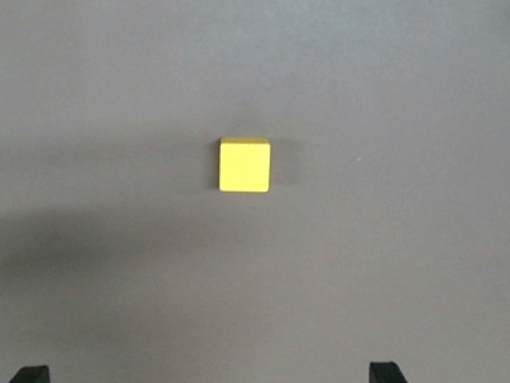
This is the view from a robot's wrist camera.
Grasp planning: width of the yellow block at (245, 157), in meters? The yellow block at (245, 157) is approximately 0.049 m in width.
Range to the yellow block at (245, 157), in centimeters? From the lens, the yellow block at (245, 157) is about 54.2 cm away.
